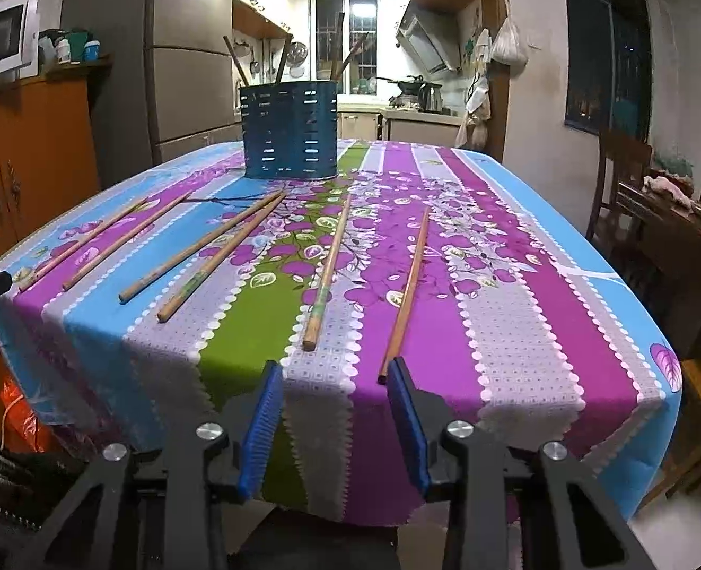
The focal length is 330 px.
Estimate the camera's range to the blue slotted holder located at <290, 131>.
Answer:
Approx. 40.2 cm
how far behind the striped floral tablecloth located at <519, 365>, depth-wise, is the spot at <209, 92>?
Answer:
Approx. 92.6 cm
I need to know which is nearer the camera, the spot at <177, 97> or the spot at <557, 423>.
Answer:
The spot at <557, 423>
Guess how far the spot at <579, 145> is from the lens.
Answer:
Approx. 135.2 cm
25 cm — is the spot at <103, 351> closer than that to the camera?
Answer:
Yes
By what amount is the spot at <292, 204> deeper than the spot at <361, 340>?
Answer:
Approx. 18.1 cm
distance the blue slotted holder located at <290, 131> and the striped floral tablecloth located at <519, 365>
Answer:
Approx. 39.1 cm
Calculate the distance from the spot at <579, 145> to the spot at <292, 204>.
Answer:
Approx. 180.9 cm
